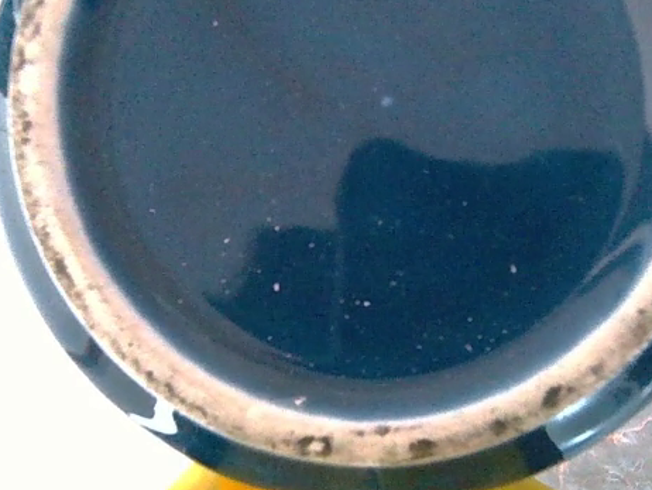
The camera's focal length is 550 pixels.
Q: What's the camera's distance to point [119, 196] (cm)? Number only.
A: 5.6
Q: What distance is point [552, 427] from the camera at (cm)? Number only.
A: 5.0
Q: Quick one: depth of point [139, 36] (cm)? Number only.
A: 5.6
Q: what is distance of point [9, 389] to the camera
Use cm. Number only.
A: 59.0
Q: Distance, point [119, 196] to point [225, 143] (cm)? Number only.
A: 1.2
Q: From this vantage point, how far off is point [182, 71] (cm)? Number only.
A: 5.6
